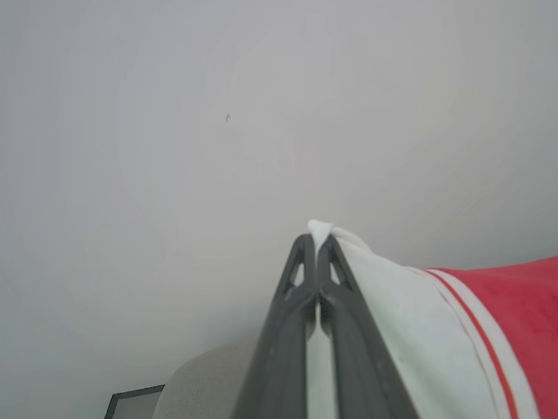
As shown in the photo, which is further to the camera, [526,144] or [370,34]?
[526,144]

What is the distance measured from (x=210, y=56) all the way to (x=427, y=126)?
30.7cm

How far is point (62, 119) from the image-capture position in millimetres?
424

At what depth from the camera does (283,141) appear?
1.463 ft

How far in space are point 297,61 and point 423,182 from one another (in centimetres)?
27.7

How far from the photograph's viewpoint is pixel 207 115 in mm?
422

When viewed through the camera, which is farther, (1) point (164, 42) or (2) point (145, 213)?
(2) point (145, 213)

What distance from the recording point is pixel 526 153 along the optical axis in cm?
45.6

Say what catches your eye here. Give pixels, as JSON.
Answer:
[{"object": "white cuff", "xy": [421, 333]}]

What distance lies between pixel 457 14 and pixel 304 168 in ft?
0.91

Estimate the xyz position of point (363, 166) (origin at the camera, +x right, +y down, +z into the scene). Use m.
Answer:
(0.131, -0.066, 0.473)

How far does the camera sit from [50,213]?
50.4 cm

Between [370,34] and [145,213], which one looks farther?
[145,213]

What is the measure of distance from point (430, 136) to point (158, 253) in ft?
1.55

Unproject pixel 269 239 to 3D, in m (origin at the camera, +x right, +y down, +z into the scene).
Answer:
(-0.013, 0.052, 0.559)

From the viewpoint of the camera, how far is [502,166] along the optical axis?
471 mm

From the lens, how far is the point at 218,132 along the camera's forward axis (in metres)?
0.44

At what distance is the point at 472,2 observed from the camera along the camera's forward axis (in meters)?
0.33
